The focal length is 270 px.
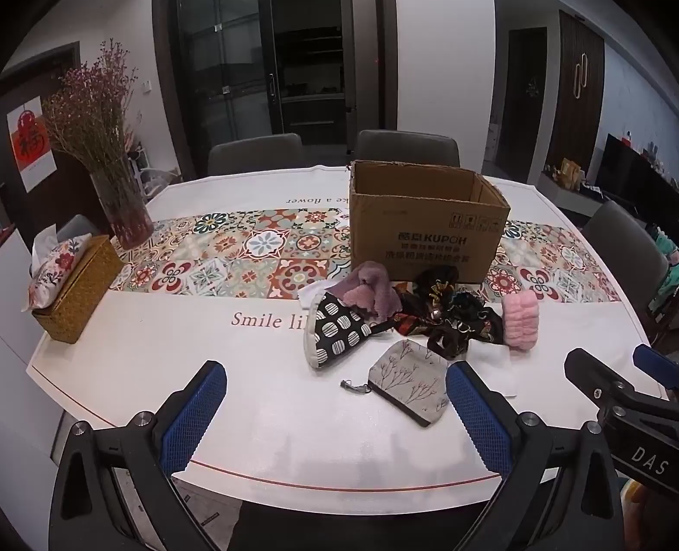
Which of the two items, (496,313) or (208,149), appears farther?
(208,149)

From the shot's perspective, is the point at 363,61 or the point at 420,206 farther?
the point at 363,61

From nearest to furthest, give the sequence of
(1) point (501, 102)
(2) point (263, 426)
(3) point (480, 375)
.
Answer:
(2) point (263, 426)
(3) point (480, 375)
(1) point (501, 102)

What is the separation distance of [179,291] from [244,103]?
1628 millimetres

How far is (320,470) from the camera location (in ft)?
0.76

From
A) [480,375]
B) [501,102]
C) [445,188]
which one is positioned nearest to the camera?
[480,375]

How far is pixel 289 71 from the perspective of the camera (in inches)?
116.24

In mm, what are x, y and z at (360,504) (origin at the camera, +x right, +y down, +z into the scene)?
(22, 236, 200)

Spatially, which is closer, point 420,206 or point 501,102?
point 420,206

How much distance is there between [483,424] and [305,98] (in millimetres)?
3707

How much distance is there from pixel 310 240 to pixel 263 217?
0.537 ft

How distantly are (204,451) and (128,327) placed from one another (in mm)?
295

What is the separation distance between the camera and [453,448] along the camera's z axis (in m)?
0.24

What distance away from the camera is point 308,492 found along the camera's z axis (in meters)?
0.21

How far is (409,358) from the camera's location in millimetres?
308

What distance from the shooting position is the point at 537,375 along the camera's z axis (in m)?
0.29

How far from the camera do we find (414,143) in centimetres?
82.8

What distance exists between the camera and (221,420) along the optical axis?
27.1 centimetres

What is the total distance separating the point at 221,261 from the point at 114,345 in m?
0.28

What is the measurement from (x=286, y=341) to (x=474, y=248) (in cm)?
31.3

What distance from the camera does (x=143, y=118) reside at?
1.35 metres

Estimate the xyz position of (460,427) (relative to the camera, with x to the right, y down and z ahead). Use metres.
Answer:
(0.144, 0.179, 0.254)

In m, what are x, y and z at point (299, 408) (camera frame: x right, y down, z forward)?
(-0.048, 0.158, 0.288)
